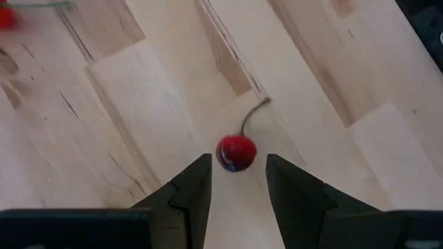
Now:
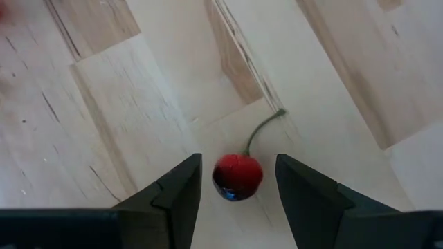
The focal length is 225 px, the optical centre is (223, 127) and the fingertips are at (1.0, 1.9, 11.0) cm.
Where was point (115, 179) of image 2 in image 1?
[131, 164]
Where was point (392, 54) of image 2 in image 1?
[349, 52]
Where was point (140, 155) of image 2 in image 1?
[152, 144]
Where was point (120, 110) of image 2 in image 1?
[132, 106]
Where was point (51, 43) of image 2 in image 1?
[65, 49]
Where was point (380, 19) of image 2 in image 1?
[338, 25]
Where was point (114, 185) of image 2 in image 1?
[131, 169]
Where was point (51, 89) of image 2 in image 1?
[68, 89]
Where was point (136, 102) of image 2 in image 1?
[145, 99]
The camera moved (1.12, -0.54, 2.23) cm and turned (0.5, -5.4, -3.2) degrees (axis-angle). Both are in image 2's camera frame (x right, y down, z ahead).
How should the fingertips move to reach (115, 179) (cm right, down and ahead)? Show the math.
Same point in image 1: (131, 164)
Lens distortion: small
Corrected for the turn = (131, 164) rotated by (-0.5, 5.4, 3.2) degrees = (153, 160)
Disparity in x = 153 − 115 = 38 px
Pixels from centre = 153 − 223 = -70 px
Depth = (focal length × move right − pixels from centre × move ahead) ÷ disparity = (225 × 1.12 − (-70) × 2.23) ÷ 38 = (252 − (-156.1)) ÷ 38 = 408.1 ÷ 38 = 10.7 cm
Right of the camera = (x − centre x) × depth ÷ focal length = (115 − 223) × 10.7 ÷ 225 = -5.1 cm
Down from the camera = (y − centre y) × depth ÷ focal length = (179 − 127) × 10.7 ÷ 225 = 2.5 cm
Offset = (right, down, depth) − fingertips = (-5.1, 2.5, 10.7) − (1.0, 1.9, 11.0) = (-6.1, 0.6, -0.3) cm
Between the fingers? no
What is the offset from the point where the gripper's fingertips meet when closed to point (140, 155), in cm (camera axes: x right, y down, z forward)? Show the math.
Same point in image 1: (152, 144)
Lens distortion: small
Corrected for the turn = (152, 144) rotated by (-0.5, 5.4, 3.2) degrees = (174, 142)
Disparity in x = 174 − 140 = 34 px
Pixels from centre = 174 − 223 = -49 px
Depth = (focal length × move right − pixels from centre × move ahead) ÷ disparity = (225 × 1.12 − (-49) × 2.23) ÷ 34 = (252 − (-109.27)) ÷ 34 = 361.27 ÷ 34 = 10.6 cm
Right of the camera = (x − centre x) × depth ÷ focal length = (140 − 223) × 10.6 ÷ 225 = -3.9 cm
Down from the camera = (y − centre y) × depth ÷ focal length = (155 − 127) × 10.6 ÷ 225 = 1.3 cm
Offset = (right, down, depth) − fingertips = (-3.9, 1.3, 10.6) − (1.0, 1.9, 11.0) = (-4.9, -0.6, -0.4) cm
Between the fingers? maybe
